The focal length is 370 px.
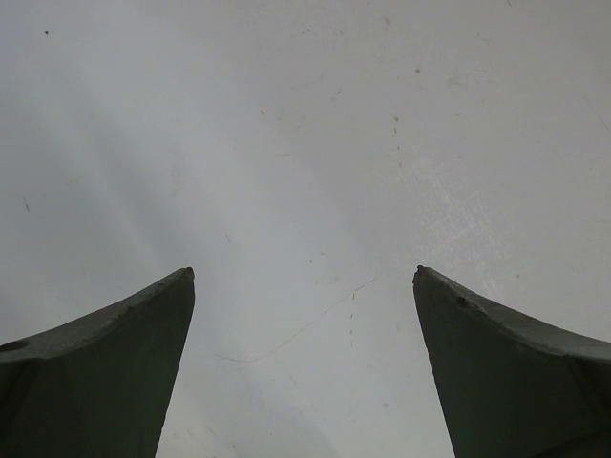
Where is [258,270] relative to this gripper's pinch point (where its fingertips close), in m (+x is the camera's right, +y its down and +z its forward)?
(-0.044, 0.017, 0.191)

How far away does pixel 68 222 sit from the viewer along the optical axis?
32.3cm

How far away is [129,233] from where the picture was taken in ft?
1.077

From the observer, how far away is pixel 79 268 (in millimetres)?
328

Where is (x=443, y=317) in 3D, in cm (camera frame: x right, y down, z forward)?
(4.2, 2.7, 11.7)

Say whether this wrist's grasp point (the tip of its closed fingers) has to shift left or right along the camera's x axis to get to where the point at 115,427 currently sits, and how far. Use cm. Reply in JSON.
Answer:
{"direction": "left", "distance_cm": 4.4}

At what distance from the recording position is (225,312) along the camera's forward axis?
342mm

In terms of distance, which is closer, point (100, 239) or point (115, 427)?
point (115, 427)

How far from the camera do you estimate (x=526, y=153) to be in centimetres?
34.8

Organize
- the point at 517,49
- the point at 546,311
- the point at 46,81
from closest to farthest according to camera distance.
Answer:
the point at 46,81, the point at 517,49, the point at 546,311

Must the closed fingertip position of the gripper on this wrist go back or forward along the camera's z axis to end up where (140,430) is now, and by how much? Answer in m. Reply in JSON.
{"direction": "back", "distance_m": 0.048}

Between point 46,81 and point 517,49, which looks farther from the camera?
point 517,49

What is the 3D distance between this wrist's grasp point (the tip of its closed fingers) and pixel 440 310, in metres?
0.054

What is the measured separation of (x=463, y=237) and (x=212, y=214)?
0.768ft

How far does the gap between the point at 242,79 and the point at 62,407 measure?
303 mm

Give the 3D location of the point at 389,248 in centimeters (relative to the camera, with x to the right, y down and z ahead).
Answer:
(7.6, 1.5, 34.8)

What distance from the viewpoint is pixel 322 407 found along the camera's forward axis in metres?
0.358

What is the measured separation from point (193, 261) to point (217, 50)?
18.6cm

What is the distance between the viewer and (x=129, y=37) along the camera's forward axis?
1.025 ft

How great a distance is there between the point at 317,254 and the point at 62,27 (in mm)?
288

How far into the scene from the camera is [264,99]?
32.6 centimetres

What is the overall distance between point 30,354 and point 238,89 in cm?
29.5

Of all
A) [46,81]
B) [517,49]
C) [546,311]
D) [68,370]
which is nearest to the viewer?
[68,370]

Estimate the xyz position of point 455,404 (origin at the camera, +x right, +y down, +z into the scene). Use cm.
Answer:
(4.3, 5.0, 10.8)

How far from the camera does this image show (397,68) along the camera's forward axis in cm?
33.2

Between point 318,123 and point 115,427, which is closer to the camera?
point 115,427

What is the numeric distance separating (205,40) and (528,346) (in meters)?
0.335
